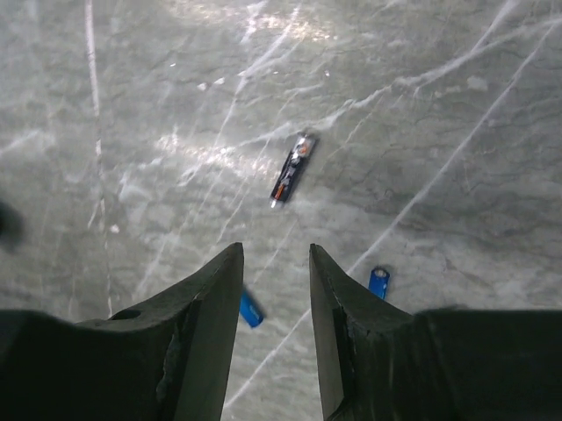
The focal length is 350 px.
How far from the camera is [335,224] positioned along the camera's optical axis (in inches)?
7.57

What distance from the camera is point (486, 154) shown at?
0.159 meters

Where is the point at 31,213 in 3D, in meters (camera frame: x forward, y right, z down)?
(0.255, -0.191, 0.004)

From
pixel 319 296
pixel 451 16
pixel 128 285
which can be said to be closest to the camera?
pixel 319 296

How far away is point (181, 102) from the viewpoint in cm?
18.9

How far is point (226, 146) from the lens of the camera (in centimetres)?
19.2

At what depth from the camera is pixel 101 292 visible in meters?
0.268

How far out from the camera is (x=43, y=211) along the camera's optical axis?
251 mm

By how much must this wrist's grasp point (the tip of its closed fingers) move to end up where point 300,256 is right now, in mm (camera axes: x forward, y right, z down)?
(57, 13, 10)

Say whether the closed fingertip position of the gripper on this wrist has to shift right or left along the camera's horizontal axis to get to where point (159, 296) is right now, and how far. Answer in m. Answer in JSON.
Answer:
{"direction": "left", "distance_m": 0.028}

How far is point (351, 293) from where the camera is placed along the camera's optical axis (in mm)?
90

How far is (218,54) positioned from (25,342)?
16.7 cm

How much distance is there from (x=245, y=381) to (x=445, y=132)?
223mm

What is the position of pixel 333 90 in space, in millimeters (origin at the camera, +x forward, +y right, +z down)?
(166, 22, -57)

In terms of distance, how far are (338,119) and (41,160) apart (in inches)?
7.97

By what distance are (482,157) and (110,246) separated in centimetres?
23.9

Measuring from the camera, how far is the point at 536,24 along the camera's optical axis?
136 millimetres

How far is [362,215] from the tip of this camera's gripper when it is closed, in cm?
6.1

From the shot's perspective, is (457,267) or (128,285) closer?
(457,267)

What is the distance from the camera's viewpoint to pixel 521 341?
32 mm

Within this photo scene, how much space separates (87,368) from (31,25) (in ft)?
0.758

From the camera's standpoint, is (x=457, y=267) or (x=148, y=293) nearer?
(x=457, y=267)

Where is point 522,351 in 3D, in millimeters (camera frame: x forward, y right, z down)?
(31, 21, 13)

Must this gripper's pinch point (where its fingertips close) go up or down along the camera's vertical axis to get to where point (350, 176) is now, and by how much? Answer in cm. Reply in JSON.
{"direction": "up", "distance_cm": 3.5}

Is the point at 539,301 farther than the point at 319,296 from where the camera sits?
Yes

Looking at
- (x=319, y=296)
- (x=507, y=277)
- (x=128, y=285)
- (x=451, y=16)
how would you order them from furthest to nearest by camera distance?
(x=128, y=285), (x=507, y=277), (x=451, y=16), (x=319, y=296)

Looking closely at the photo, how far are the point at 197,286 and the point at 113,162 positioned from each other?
6.16 inches
